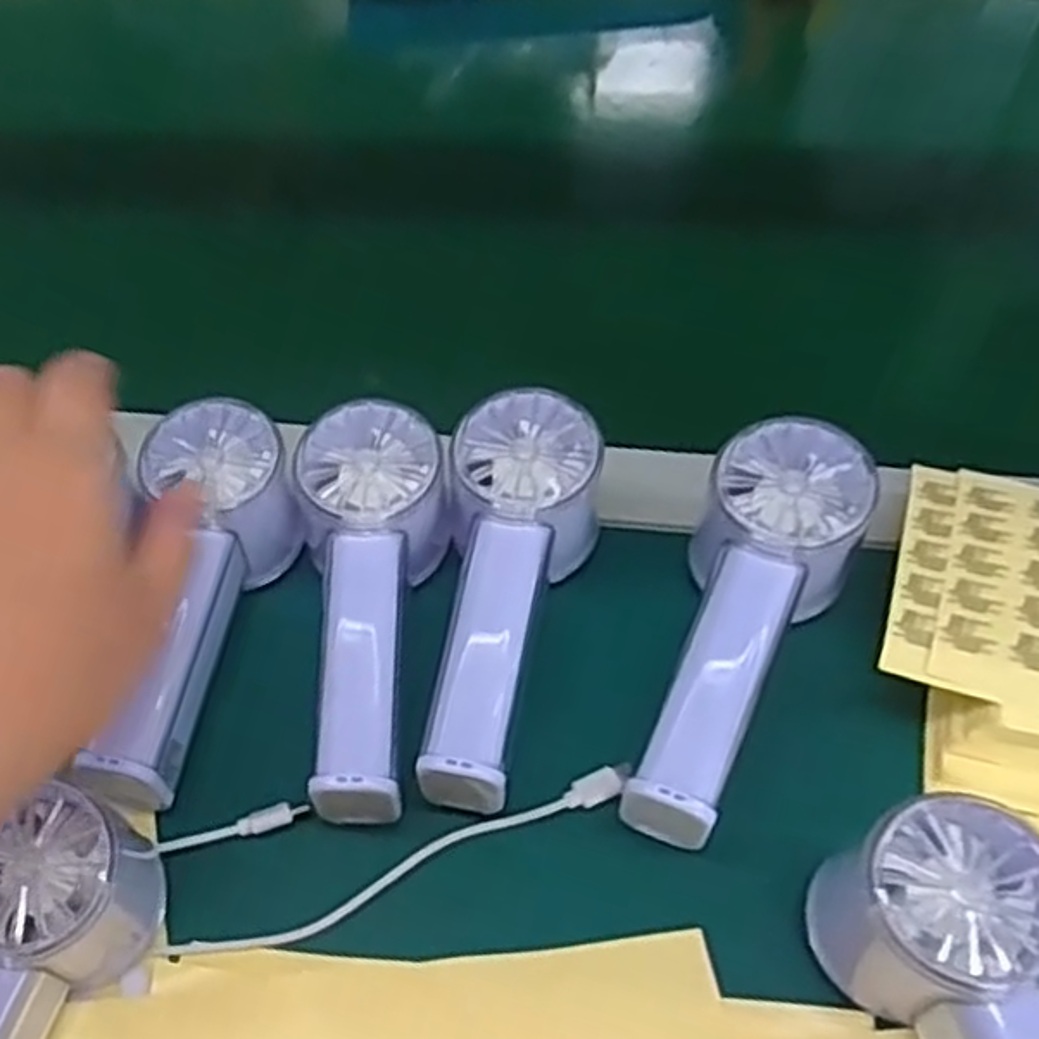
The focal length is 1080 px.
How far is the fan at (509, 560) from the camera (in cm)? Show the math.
Endpoints: (535, 387), (487, 817)
Real span: about 15.6 cm
Span in pixels = sqrt((535 - 487)^2 + (817 - 387)^2) = 433 px
Depth = focal length * real span / span in pixels = 1080 * 15.6 / 433 = 38.9 cm
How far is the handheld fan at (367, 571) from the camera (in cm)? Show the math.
Endpoints: (365, 399), (386, 823)
Real span: about 15.5 cm
Span in pixels = sqrt((386 - 365)^2 + (823 - 399)^2) = 425 px
Depth = focal length * real span / span in pixels = 1080 * 15.5 / 425 = 39.4 cm
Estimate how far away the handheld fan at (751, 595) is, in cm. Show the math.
Endpoints: (822, 423), (645, 835)
Real span: about 15.5 cm
Span in pixels = sqrt((822 - 645)^2 + (835 - 423)^2) = 448 px
Depth = focal length * real span / span in pixels = 1080 * 15.5 / 448 = 37.4 cm
